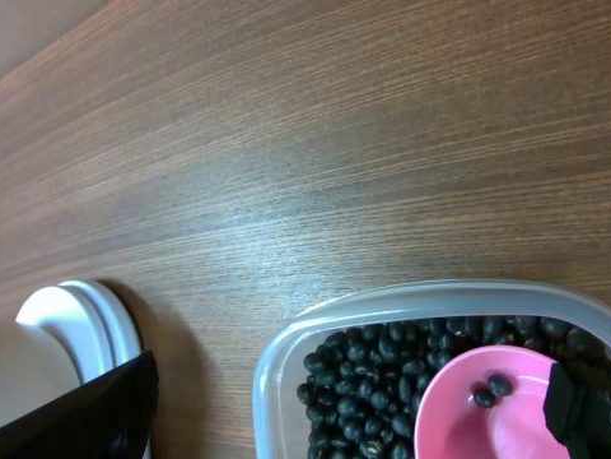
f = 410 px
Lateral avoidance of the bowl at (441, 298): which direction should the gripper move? left
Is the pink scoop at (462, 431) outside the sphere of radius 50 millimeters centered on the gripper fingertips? yes
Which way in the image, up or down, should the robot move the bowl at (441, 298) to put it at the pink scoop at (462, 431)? down
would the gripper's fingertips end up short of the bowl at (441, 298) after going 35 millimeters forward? yes
